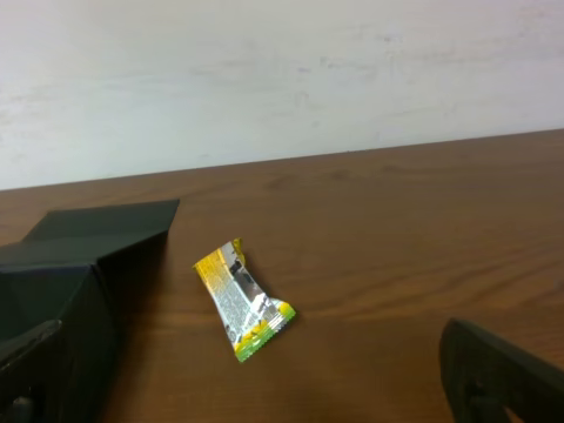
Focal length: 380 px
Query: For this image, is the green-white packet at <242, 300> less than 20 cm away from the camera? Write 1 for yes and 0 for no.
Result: 0
